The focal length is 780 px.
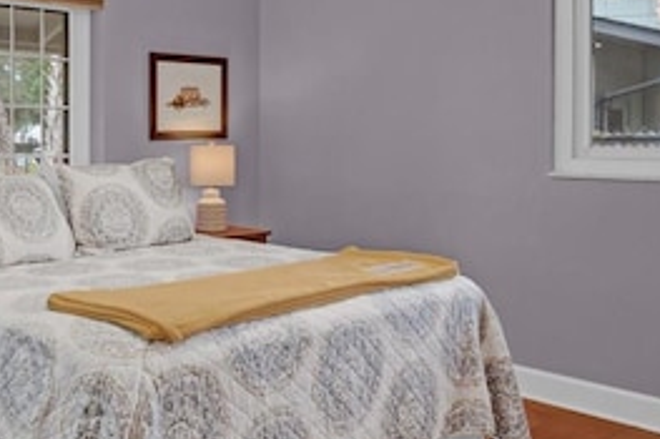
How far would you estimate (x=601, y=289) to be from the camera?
3.74m

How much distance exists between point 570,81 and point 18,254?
2549 millimetres

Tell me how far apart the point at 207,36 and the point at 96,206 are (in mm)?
1650

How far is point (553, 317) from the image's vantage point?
3.89m

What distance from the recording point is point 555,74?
148 inches

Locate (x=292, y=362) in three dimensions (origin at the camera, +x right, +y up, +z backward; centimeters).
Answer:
(-11, -37, -213)

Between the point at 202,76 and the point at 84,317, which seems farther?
the point at 202,76

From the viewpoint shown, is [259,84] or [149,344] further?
[259,84]

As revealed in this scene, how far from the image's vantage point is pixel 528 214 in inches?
154

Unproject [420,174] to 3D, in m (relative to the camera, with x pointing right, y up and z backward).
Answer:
(0.43, 0.25, -4.21)

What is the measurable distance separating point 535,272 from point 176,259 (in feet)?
5.69

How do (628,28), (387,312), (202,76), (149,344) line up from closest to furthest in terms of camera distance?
1. (149,344)
2. (387,312)
3. (628,28)
4. (202,76)

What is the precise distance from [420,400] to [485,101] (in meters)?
1.86

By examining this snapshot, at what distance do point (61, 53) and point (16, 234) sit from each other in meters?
1.39

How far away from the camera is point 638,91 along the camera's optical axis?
12.2 ft

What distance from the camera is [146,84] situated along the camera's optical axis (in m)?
4.14

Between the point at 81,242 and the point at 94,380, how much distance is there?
5.00 ft

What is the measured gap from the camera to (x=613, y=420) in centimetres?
373

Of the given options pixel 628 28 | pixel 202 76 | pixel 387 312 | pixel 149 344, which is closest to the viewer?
pixel 149 344

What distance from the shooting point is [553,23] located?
3.73 m

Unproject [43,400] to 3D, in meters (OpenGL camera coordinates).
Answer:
(-0.68, -0.43, -1.82)

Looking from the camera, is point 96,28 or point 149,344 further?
point 96,28

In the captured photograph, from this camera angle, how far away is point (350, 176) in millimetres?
4485
